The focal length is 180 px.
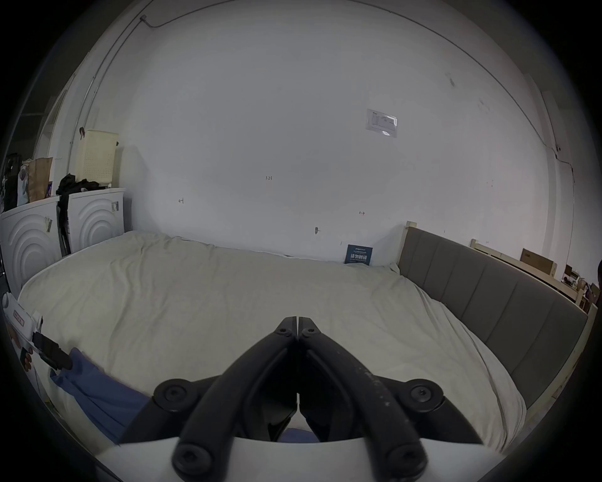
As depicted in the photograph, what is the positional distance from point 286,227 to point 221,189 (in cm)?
49.9

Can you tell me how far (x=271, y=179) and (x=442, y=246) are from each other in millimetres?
1007

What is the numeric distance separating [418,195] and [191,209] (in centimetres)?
159.8

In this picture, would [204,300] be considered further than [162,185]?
No

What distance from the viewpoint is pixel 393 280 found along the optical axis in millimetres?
860

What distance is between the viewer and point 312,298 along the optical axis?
0.645m

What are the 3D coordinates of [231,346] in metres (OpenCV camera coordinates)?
(-0.172, 0.258, 0.366)

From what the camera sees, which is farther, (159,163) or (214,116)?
(159,163)

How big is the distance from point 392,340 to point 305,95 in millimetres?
1346

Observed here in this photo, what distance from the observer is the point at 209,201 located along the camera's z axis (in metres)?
1.076

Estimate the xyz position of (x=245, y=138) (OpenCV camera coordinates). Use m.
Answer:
(-0.356, -0.654, 0.980)

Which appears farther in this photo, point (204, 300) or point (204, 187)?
point (204, 187)

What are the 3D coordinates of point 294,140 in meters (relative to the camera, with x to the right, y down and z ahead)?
(-0.041, -0.623, 0.983)

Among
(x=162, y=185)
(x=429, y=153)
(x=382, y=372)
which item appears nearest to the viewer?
(x=382, y=372)

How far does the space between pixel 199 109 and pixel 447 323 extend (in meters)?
1.829

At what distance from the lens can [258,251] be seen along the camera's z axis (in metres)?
1.150

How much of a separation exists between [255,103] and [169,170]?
77.9cm

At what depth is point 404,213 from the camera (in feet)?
3.547

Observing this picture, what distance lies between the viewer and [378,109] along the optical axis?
0.911 metres

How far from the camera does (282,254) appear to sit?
3.774ft

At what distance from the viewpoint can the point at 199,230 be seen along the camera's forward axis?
1.120m

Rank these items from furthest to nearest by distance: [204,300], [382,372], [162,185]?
[162,185] → [204,300] → [382,372]

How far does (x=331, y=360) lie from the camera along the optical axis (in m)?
0.062
